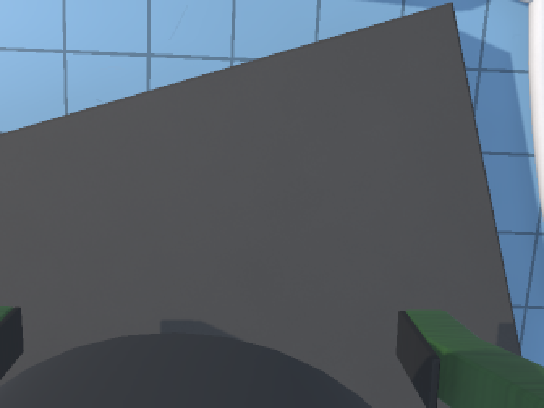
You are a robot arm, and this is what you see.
**From where this photo was taken, how far away is the box at (242, 216)? (Unit: cm) Reply in plain English.**
Close to 19.2 centimetres.

**From where this photo was taken, how far away is the spot at (314, 175)? (Unit: cm) Reply in plain English.**
Close to 19.0 centimetres.

**From where this photo was taken, how far away is the spot at (378, 280)? (Unit: cm) Reply in plain English.**
Close to 19.7 centimetres.

**From where this photo was taken, how far away is the spot at (484, 148)? (Unit: cm) Reply in plain English.**
Close to 22.4 centimetres.

**From where this photo was taken, how far away is the spot at (379, 193)? (Unit: cm) Reply in plain English.**
Close to 19.2 centimetres.

**From where this photo was taken, how far away is the spot at (229, 80)? (Unit: cm) Reply in plain English.**
Close to 18.4 centimetres.

**Can you tell how far the spot at (73, 75) is from the camera? (Unit: cm) Reply in plain English.**
Looks like 21.3 centimetres.

**Would you say the spot at (496, 258) lies more than 30 centimetres from where the camera is? True or false?**
false

